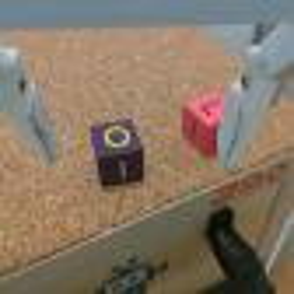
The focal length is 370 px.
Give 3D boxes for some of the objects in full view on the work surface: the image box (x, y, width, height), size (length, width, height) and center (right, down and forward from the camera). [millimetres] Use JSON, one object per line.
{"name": "dark purple cube", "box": [91, 119, 53, 67], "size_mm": [36, 36, 35], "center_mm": [-23, 6, 292]}
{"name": "red cube", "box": [182, 91, 42, 63], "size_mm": [37, 35, 36], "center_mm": [54, -19, 316]}

